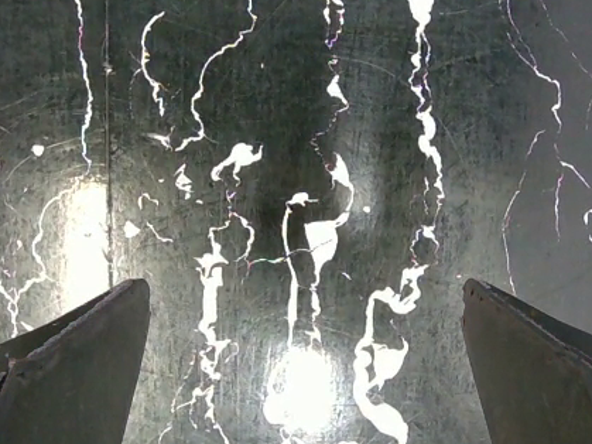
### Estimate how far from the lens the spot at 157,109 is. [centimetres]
I'd estimate 22.5 centimetres.

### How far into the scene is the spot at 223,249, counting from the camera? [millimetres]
About 234 millimetres.

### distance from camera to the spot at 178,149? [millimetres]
228 millimetres, roughly.

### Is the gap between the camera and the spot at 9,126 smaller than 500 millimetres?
yes

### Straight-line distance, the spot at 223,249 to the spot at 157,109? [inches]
Somewhere around 2.5 inches.

